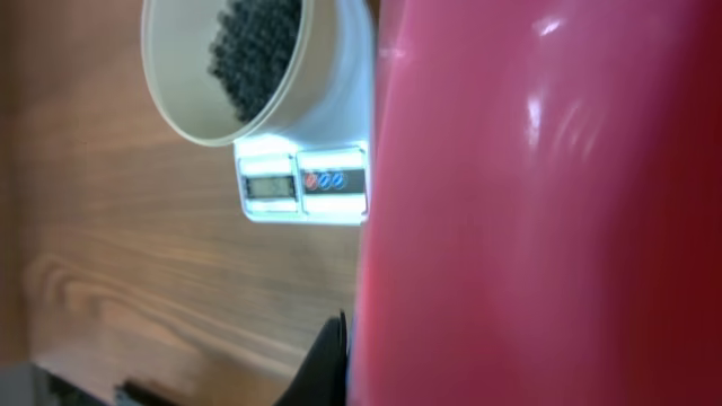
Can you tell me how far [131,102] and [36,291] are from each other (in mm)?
500

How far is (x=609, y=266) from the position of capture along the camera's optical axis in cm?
9.2

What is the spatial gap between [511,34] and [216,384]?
48.4cm

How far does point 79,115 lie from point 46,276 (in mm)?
332

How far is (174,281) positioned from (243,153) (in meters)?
0.23

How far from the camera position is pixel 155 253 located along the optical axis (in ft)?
1.60

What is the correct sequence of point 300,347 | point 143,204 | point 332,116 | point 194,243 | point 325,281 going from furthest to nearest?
point 143,204 → point 194,243 → point 300,347 → point 325,281 → point 332,116

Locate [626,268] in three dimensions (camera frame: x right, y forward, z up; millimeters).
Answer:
(68, 91, -17)

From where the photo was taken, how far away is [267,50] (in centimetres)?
28.0

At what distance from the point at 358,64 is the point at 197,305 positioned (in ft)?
1.14

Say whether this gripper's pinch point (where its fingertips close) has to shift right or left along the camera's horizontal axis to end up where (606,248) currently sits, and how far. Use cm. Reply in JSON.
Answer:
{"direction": "right", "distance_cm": 6.3}

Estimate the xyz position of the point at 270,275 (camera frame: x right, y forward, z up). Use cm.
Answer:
(-9.1, 38.1, -7.6)

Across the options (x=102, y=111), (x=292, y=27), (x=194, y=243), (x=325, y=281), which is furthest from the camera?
(x=102, y=111)

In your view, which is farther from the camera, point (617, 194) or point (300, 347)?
point (300, 347)

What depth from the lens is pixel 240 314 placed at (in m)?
0.41

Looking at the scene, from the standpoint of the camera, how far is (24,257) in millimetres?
734

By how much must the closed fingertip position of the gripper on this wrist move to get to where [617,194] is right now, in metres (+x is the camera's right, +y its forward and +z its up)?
(0.067, -0.002, 0.037)

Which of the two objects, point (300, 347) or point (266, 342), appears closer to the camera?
point (300, 347)

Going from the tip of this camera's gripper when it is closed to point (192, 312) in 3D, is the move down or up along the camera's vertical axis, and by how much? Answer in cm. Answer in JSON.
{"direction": "down", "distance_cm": 10.4}

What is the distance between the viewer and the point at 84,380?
0.63 meters

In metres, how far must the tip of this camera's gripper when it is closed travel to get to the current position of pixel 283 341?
0.31

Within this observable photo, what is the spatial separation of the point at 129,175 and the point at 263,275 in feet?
0.91

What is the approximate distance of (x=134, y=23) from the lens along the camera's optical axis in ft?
1.57

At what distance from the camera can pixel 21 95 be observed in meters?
0.68

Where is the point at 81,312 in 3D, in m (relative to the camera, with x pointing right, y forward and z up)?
(-0.469, 0.617, -0.188)

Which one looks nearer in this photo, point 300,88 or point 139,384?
point 300,88

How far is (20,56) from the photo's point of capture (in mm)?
673
